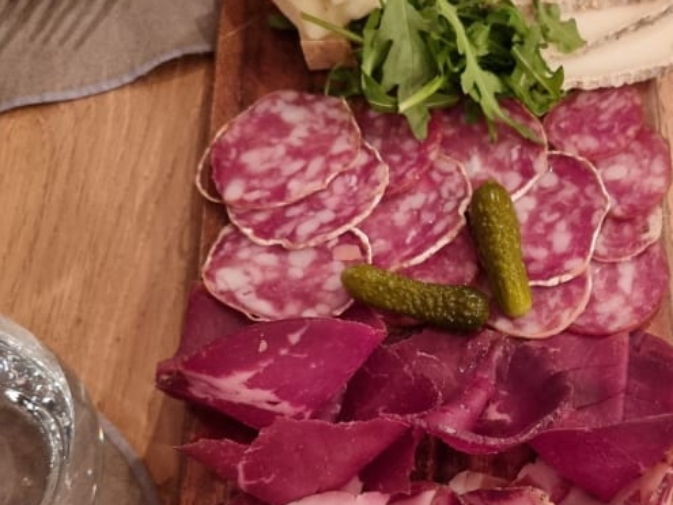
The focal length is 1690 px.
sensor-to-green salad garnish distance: 0.55 meters
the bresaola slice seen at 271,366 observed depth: 0.49 meters
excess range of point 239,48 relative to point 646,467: 0.09 meters
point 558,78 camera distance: 0.55 meters
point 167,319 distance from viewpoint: 0.54 meters
